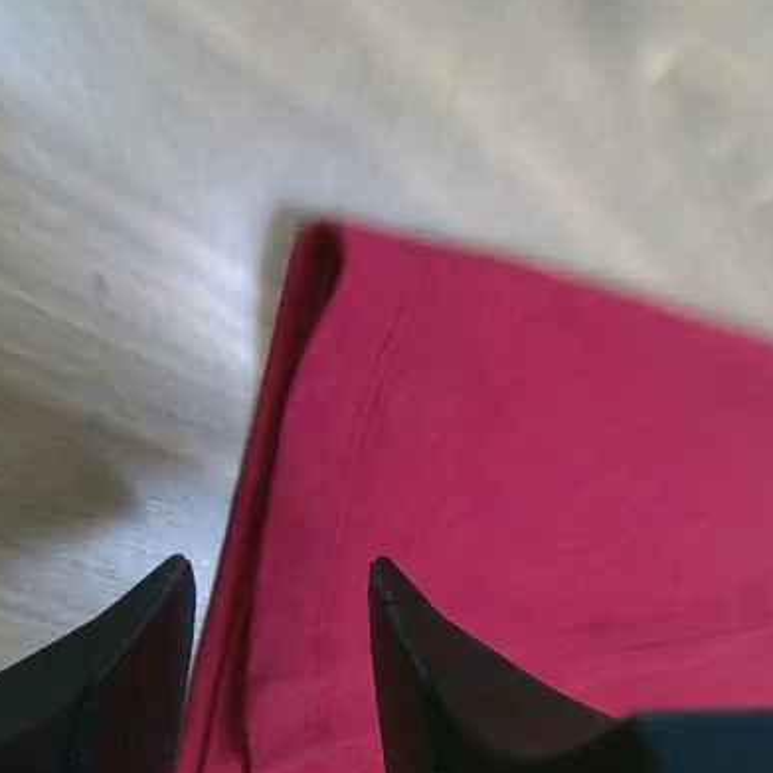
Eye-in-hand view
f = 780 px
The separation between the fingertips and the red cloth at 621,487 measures 0.123 metres.
